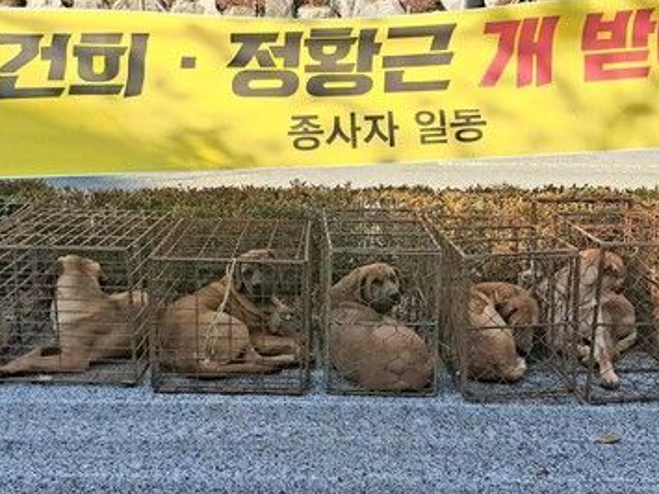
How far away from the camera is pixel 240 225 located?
16.7 ft

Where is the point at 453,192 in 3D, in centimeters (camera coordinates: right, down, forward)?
(86, -38, 602)

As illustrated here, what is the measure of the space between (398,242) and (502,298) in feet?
2.11

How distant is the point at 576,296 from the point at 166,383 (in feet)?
6.42

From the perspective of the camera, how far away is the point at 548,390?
4126mm

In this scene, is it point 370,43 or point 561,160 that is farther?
point 561,160

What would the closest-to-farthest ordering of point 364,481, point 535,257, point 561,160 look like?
point 364,481, point 535,257, point 561,160

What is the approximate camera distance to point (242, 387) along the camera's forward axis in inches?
162

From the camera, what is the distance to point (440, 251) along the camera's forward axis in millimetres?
4035

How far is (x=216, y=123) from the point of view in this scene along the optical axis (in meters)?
4.87

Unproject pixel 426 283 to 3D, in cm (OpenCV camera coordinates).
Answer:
(49, 18, 438)

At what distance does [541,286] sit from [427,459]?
4.49ft

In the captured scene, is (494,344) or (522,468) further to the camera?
(494,344)

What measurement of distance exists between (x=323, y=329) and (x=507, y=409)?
3.09 ft

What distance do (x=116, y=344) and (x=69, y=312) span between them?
0.90 feet

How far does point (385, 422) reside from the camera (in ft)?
12.5

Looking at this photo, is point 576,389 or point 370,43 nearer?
point 576,389

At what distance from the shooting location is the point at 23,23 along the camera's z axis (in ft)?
15.5

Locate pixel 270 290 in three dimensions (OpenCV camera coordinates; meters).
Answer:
(-0.31, 0.22, 4.45)

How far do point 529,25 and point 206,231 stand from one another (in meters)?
2.15

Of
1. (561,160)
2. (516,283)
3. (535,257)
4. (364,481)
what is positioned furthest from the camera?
(561,160)

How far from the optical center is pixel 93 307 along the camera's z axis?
4.23 metres

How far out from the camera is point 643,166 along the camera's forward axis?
9672mm
